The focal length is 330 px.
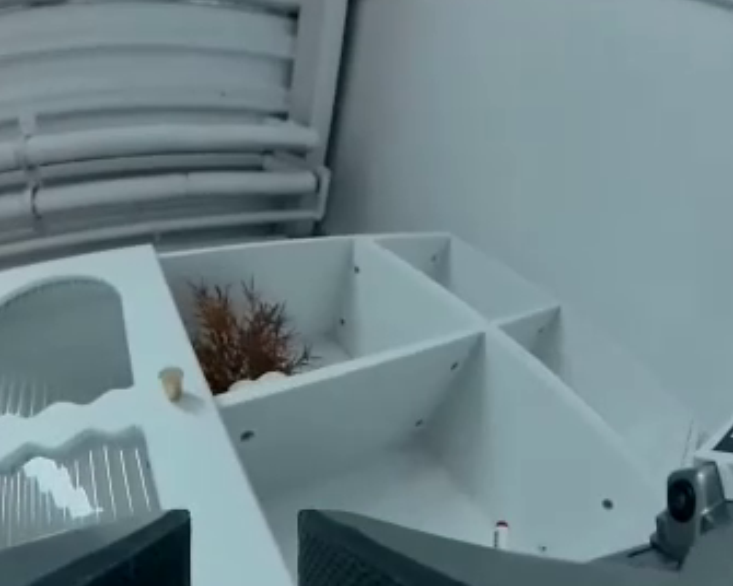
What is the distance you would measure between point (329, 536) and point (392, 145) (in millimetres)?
1311

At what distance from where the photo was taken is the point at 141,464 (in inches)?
6.57

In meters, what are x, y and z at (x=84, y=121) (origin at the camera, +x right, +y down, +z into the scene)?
(-1.001, -0.730, 0.920)

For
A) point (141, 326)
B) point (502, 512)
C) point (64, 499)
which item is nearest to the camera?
point (64, 499)

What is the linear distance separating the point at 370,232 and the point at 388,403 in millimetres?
1029

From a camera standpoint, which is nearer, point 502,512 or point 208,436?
point 208,436

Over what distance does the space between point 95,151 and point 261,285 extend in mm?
707

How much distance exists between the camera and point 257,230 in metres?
1.394

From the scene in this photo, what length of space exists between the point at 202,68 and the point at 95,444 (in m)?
1.498

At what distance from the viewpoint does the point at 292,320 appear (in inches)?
26.76

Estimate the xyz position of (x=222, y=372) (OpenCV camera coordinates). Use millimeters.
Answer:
(-180, 101, 385)

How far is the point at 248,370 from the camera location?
40.9 centimetres

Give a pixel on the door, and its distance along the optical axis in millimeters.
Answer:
[33, 431], 145 millimeters

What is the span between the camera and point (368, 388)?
1.232 ft

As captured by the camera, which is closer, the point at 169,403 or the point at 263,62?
the point at 169,403

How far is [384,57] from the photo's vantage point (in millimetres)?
1178

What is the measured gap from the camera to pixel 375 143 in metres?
1.299

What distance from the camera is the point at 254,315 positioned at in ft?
1.495
